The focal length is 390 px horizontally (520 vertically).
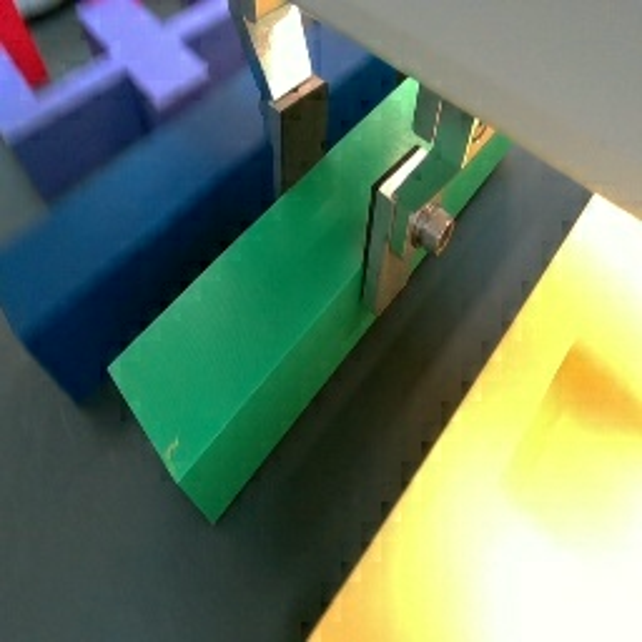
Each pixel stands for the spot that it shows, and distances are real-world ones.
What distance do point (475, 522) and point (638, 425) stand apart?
51 mm

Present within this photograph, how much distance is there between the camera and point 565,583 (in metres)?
0.078

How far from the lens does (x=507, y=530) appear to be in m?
0.081

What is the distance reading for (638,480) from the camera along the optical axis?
0.297ft

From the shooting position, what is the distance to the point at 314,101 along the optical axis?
135 mm

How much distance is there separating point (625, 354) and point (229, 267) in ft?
0.361

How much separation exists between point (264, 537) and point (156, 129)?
166 millimetres

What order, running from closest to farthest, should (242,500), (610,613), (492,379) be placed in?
1. (610,613)
2. (492,379)
3. (242,500)

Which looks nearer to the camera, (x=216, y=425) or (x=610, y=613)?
(x=610, y=613)

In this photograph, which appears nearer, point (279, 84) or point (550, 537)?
point (550, 537)

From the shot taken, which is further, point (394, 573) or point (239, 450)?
point (239, 450)

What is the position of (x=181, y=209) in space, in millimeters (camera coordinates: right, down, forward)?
(-50, -33, 149)

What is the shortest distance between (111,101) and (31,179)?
0.050 metres

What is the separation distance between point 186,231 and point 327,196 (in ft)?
0.192

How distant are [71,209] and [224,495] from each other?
101mm

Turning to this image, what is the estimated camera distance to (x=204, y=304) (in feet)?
0.382

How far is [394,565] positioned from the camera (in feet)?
0.258

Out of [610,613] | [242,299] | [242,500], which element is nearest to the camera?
[610,613]

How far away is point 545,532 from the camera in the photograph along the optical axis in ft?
0.277

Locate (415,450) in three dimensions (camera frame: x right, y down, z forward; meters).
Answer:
(0.037, 0.035, 0.144)

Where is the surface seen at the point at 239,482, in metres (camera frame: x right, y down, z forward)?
(-0.024, 0.039, 0.127)

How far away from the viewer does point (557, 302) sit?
0.348 ft

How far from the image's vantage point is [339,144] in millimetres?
147
